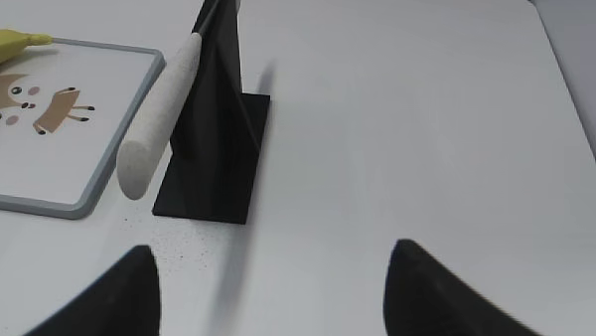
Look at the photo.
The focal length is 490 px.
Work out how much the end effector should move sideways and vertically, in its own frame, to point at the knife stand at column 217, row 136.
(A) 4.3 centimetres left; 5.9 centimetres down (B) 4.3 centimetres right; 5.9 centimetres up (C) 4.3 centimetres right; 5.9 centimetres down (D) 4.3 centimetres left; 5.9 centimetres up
A
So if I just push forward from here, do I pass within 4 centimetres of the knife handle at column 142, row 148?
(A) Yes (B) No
B
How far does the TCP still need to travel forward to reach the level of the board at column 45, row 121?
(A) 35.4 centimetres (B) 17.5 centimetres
A
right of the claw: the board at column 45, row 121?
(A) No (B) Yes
A
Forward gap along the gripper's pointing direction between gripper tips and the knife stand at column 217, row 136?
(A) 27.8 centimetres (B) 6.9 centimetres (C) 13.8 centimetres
A
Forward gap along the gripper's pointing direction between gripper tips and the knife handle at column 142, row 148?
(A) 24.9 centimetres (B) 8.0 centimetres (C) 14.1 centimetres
C
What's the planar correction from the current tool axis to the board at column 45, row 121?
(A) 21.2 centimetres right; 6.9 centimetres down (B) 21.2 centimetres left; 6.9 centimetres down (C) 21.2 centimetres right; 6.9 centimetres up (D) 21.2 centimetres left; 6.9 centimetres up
B
